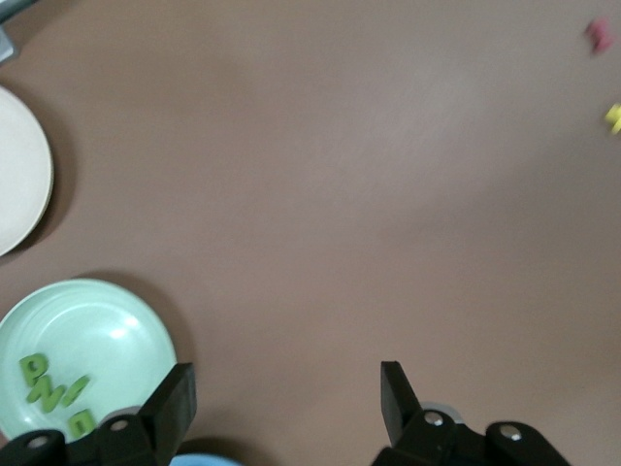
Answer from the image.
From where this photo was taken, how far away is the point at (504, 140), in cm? 40.6cm
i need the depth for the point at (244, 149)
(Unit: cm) 40.3cm
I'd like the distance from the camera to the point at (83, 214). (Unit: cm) 40.4cm
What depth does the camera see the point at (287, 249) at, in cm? 40.6cm
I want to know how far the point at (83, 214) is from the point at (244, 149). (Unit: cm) 18.7cm
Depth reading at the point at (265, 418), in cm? 40.9cm
